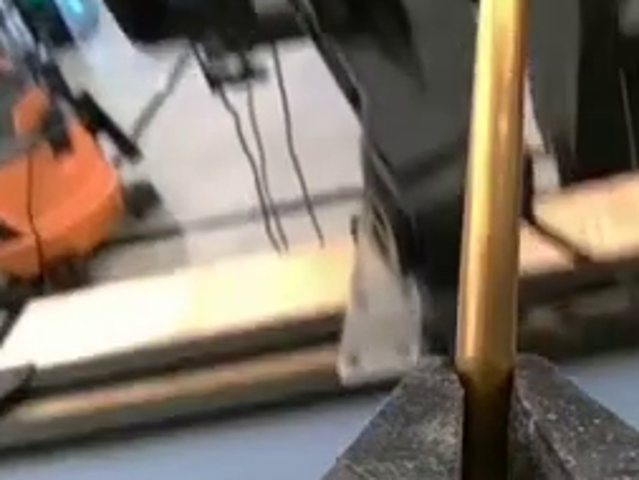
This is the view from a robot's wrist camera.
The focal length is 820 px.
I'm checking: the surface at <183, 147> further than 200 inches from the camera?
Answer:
No.
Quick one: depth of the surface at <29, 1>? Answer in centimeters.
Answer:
392.7 centimeters.
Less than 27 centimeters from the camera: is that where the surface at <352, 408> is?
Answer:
No.
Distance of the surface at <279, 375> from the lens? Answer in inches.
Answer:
20.1 inches.
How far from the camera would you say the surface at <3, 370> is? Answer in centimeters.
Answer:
60.8 centimeters.
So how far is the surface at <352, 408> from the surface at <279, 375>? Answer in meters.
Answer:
0.056 meters.
